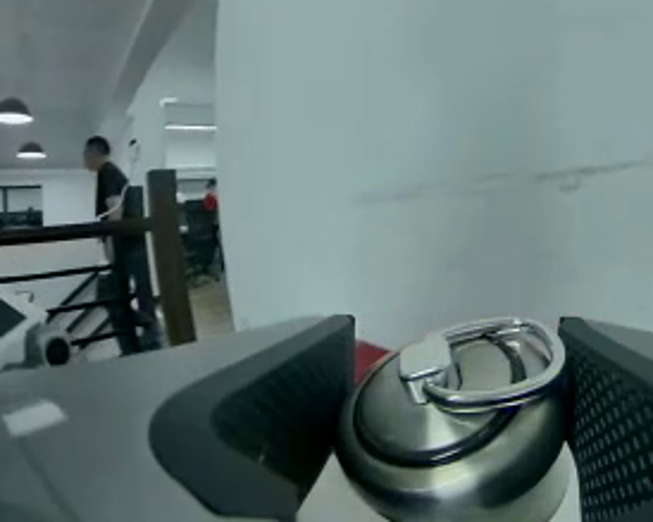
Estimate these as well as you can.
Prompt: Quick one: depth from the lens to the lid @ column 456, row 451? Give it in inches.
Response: It's 2.8 inches away.

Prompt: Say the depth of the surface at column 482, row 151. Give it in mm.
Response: 379 millimetres or so.

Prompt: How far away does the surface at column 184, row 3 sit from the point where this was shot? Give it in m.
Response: Looks like 1.709 metres.

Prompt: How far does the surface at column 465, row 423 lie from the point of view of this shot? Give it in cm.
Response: Estimated at 7.4 centimetres.

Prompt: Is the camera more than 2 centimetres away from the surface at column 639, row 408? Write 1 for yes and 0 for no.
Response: 1

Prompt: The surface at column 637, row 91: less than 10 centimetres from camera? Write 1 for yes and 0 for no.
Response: 0

